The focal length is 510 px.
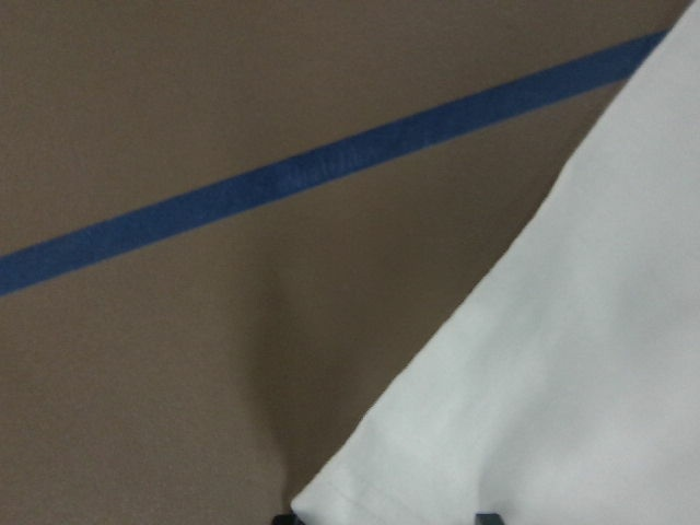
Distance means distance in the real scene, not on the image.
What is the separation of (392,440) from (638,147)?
0.112 m

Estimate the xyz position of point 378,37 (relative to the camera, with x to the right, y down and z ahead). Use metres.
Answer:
(0.008, -0.063, 0.140)

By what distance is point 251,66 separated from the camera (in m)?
0.138

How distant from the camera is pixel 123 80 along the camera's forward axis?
0.442ft

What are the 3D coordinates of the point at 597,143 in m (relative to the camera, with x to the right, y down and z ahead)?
(0.072, -0.035, 0.148)

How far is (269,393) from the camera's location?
147mm

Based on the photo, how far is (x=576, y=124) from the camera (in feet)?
0.485

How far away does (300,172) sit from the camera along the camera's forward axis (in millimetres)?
142

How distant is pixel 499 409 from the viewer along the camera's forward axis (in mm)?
153

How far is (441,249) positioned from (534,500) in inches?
3.28

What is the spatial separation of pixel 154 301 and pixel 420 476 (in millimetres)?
93

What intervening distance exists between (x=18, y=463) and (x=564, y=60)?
19.2cm

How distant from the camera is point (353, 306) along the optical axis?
0.147 metres

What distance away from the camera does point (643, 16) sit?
14.7 centimetres

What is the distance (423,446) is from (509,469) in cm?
2.8

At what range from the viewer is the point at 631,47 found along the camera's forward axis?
14.7 cm

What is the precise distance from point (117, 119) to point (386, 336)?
3.74 inches

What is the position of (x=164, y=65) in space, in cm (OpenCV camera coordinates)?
(-5.0, -5.3, 13.5)
